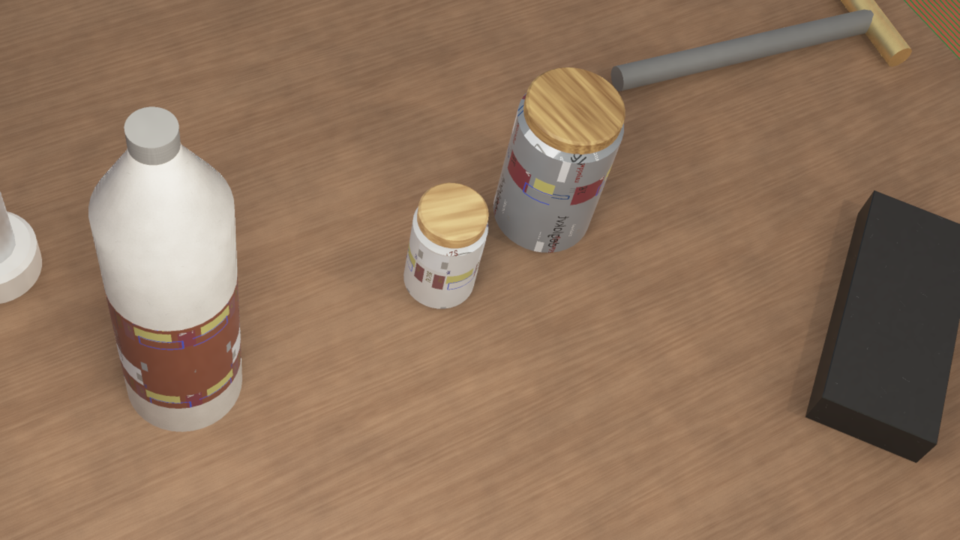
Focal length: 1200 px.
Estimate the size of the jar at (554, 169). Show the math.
True span: about 16.5 cm
Edges: (528, 248), (587, 70)
Span in pixels = sqrt((587 - 528)^2 + (248 - 70)^2) = 188 px
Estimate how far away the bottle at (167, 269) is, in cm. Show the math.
True span: about 8.5 cm
Edges: (104, 283), (235, 254)
Span in pixels = sqrt((235 - 104)^2 + (283 - 254)^2) = 134 px
Distance from the camera = focal length * true span / span in pixels = 1200 * 8.5 / 134 = 76.1 cm
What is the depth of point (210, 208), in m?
0.726
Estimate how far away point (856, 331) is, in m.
1.009
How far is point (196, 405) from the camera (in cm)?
88.3
